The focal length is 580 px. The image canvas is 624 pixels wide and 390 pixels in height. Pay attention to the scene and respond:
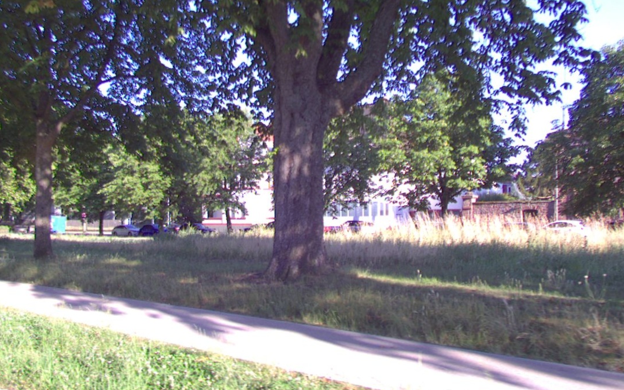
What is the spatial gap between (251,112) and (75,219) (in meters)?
52.5

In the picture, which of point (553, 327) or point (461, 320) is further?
point (461, 320)

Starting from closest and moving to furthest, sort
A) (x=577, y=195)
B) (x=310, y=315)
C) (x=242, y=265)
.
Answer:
(x=310, y=315)
(x=242, y=265)
(x=577, y=195)

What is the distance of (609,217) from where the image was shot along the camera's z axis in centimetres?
2919

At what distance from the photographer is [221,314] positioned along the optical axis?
9.32 meters

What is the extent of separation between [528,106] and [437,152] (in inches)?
864

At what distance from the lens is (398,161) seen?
34.6 metres

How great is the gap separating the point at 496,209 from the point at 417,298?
42.1m

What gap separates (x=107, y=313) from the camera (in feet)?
33.4

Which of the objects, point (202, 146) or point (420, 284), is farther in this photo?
point (202, 146)

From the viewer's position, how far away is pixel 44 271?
54.6ft

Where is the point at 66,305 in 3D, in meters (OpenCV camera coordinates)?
(-4.97, 2.18, 11.48)

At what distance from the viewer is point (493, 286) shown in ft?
40.2

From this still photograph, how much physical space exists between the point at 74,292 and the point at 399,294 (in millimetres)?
7140

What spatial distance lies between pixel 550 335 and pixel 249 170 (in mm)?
43896

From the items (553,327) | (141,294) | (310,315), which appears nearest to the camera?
(553,327)

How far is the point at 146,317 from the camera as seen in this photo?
987 cm

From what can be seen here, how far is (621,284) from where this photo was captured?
11.9m

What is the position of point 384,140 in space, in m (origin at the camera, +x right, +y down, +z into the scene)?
(2.25, -1.64, 18.10)

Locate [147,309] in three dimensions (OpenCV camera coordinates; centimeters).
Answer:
(-293, 197, 1012)

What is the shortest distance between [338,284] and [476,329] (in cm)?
338

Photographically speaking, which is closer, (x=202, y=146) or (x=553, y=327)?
(x=553, y=327)

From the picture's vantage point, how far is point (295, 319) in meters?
8.38
